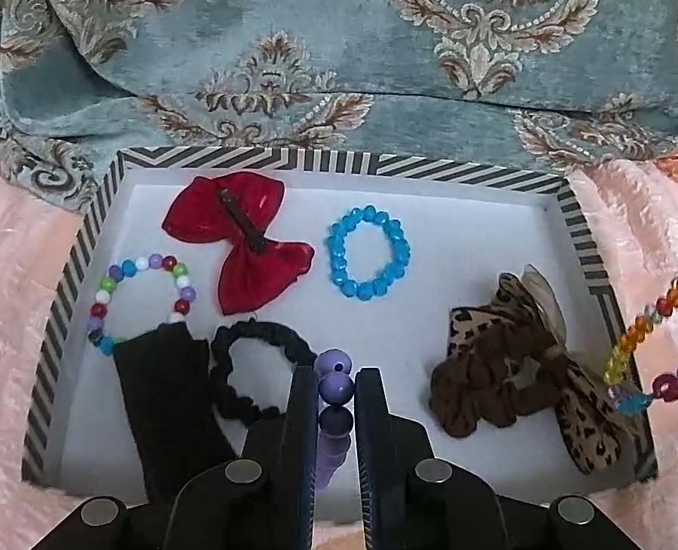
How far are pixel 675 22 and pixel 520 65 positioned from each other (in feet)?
0.613

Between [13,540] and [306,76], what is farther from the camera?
[306,76]

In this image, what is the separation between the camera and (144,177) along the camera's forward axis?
1.011 feet

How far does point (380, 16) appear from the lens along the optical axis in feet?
1.067

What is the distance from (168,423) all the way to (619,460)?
0.246 m

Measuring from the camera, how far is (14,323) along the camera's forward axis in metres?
0.241

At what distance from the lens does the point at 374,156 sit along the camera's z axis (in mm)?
304

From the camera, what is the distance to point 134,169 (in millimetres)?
301

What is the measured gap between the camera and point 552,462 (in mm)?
231

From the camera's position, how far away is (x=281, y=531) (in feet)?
0.218

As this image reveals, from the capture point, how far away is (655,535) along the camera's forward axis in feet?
0.648

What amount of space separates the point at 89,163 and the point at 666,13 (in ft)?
1.716

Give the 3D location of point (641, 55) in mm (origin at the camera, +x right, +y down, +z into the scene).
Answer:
(286, -207, 334)

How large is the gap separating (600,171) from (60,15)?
1.548 feet

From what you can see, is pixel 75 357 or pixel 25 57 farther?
pixel 25 57

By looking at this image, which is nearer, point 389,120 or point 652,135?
point 389,120

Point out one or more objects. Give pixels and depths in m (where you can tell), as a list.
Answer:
- rainbow bracelet (674, 342)
- striped tray (68, 301): 0.231 m

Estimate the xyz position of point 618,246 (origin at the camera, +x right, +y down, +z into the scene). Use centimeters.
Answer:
(23.2, -2.4, 33.6)
